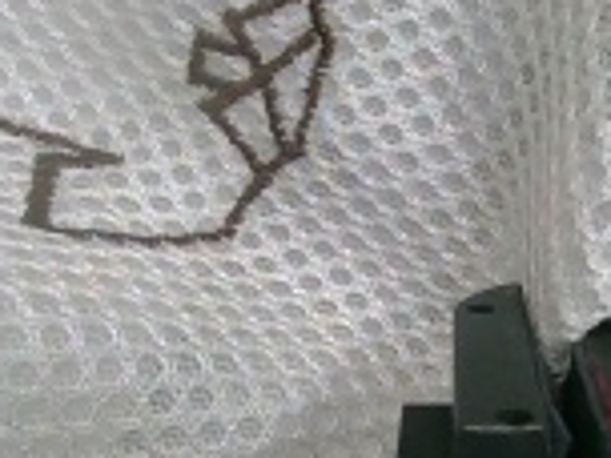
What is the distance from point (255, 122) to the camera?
0.511 feet

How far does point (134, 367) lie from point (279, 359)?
2.2cm

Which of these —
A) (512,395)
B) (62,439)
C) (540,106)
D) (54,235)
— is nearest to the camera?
(512,395)

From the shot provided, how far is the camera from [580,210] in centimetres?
9.3

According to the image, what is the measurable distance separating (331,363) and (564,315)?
0.053 metres

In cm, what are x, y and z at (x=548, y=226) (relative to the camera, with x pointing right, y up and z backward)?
(2.8, 0.0, -9.9)

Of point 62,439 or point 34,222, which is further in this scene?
point 34,222

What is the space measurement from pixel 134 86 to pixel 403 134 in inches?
1.99

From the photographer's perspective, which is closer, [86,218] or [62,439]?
[62,439]

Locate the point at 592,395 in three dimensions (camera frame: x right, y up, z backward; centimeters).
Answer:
(2.8, -1.6, -8.0)

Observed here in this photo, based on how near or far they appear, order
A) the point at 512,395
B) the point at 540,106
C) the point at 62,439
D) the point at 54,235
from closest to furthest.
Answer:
1. the point at 512,395
2. the point at 540,106
3. the point at 62,439
4. the point at 54,235

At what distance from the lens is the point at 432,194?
0.455 feet

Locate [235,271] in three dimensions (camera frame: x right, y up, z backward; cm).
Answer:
(-1.1, -0.7, -15.1)

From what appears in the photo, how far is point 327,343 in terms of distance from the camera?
141 mm

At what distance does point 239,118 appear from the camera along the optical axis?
0.514ft

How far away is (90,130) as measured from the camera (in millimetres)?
162

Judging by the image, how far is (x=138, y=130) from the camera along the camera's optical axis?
0.161 metres

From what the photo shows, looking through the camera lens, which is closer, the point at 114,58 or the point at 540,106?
the point at 540,106

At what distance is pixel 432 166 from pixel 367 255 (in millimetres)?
20

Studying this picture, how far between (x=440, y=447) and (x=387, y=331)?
56 millimetres

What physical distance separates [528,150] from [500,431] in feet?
0.156

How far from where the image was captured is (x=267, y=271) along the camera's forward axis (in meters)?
0.151

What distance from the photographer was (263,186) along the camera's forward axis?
15.7cm
